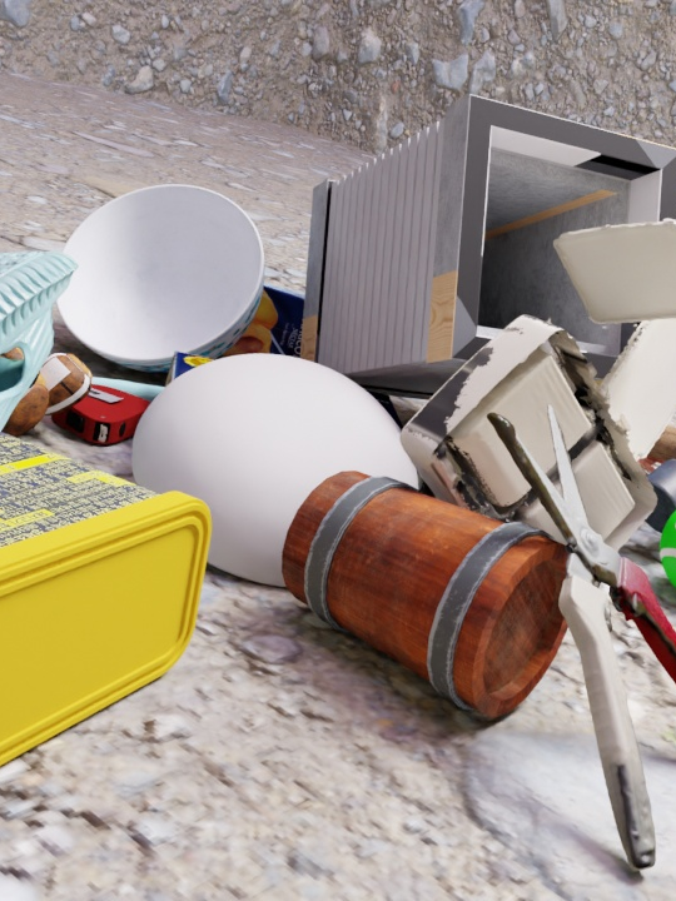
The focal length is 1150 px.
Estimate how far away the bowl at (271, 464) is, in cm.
58.6
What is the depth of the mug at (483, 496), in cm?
74.1
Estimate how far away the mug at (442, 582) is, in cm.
52.4
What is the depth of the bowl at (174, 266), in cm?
82.0
